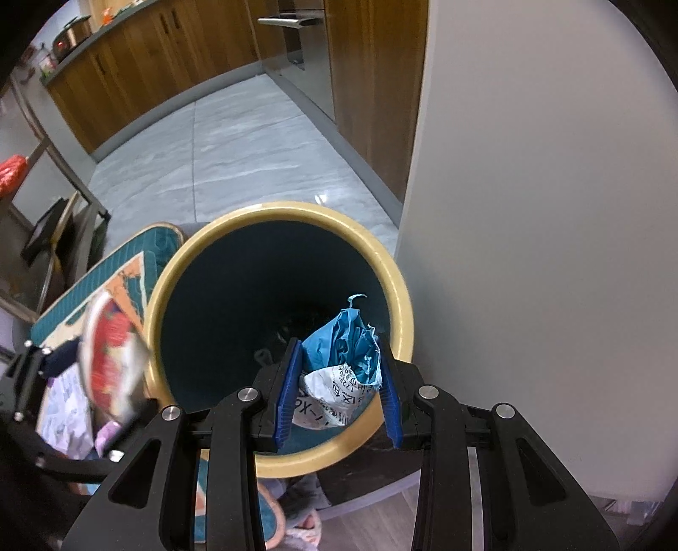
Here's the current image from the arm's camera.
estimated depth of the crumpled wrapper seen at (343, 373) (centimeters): 9
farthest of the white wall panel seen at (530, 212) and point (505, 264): point (505, 264)
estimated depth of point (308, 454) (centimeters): 16
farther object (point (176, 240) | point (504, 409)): point (176, 240)
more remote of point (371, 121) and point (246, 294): point (371, 121)
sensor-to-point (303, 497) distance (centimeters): 31
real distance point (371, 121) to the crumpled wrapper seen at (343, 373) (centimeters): 45
